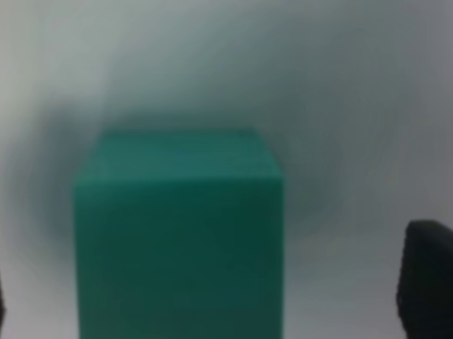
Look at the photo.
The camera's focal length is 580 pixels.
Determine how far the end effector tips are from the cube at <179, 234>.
13 millimetres
